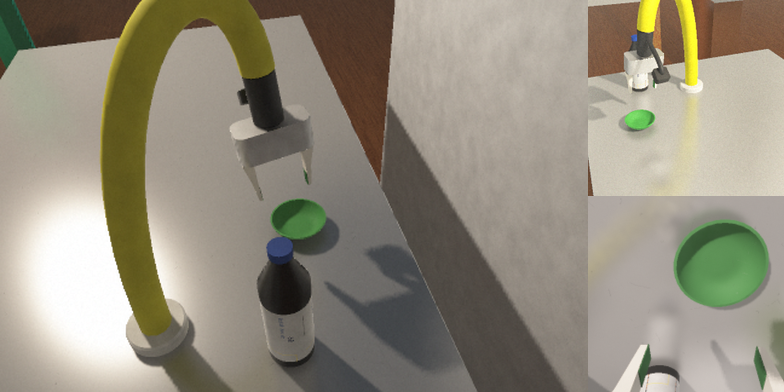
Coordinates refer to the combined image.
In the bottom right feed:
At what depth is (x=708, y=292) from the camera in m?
0.24

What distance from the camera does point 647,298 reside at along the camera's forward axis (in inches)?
10.21

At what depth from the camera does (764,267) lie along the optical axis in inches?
8.20

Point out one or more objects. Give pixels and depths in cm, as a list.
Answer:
- bowl (721, 263): 22.7 cm

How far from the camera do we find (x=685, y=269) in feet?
0.73
